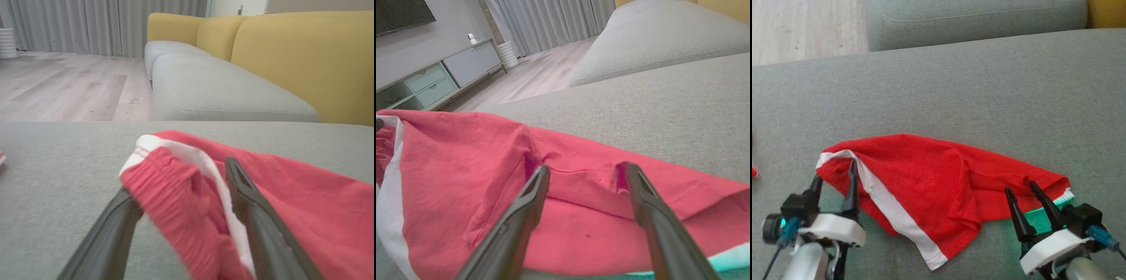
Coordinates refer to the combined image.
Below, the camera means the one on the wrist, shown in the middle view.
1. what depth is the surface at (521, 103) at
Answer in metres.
0.425m
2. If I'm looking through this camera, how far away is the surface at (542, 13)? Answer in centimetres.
347.8cm
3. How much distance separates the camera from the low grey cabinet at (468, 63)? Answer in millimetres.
2489mm
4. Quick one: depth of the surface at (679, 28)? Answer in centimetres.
56.1cm
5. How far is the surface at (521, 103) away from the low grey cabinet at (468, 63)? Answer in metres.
2.458m
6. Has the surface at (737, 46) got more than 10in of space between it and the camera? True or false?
true
